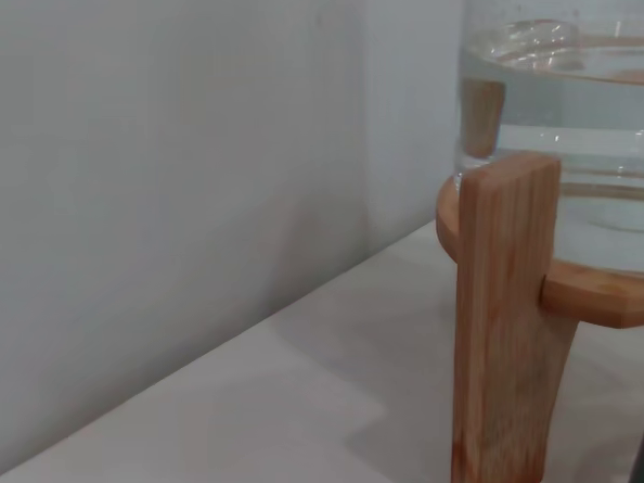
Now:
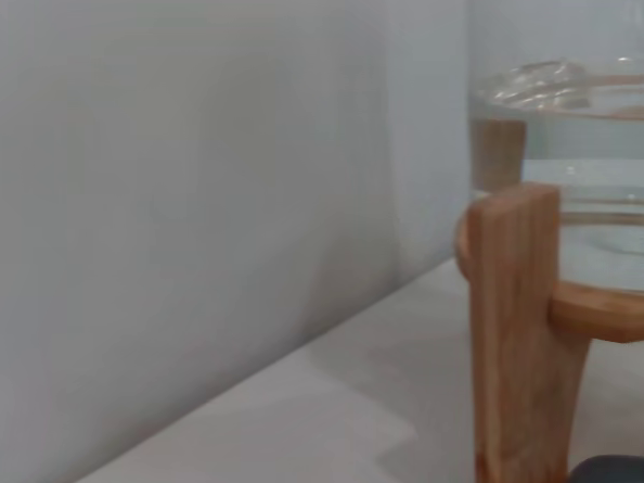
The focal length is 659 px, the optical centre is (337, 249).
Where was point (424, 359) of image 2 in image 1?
[395, 333]
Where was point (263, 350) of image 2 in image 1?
[226, 320]
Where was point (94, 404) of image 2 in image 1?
[39, 377]
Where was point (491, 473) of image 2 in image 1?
[470, 462]
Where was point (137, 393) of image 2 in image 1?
[87, 366]
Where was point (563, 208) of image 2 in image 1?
[560, 181]
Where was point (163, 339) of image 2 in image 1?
[116, 308]
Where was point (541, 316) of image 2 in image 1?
[532, 297]
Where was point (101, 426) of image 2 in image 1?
[47, 400]
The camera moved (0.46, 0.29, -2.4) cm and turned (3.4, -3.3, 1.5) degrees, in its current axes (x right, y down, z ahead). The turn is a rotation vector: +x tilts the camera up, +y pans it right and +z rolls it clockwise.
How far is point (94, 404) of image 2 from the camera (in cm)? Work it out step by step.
In image 1: (39, 377)
Lens distortion: small
Corrected for the turn = (39, 377) rotated by (-3.4, 3.3, -1.5) degrees = (84, 422)
Disparity in y = 422 - 404 = 18 px
Pixels from centre = 422 - 249 = 173 px
Depth = (focal length × move down - pixels from centre × move ahead) / disparity = (659 × 0.29 - 173 × (-2.4)) / 18 = (191.11 - (-415.2)) / 18 = 606.31 / 18 = 33.7 cm
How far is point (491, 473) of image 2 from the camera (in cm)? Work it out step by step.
In image 1: (470, 462)
Lens distortion: small
Corrected for the turn = (470, 462) rotated by (-3.4, 3.3, -1.5) degrees = (520, 505)
Disparity in y = 505 - 473 = 32 px
Pixels from centre = 505 - 249 = 256 px
Depth = (focal length × move down - pixels from centre × move ahead) / disparity = (659 × 0.29 - 256 × (-2.4)) / 32 = (191.11 - (-614.4)) / 32 = 805.51 / 32 = 25.2 cm
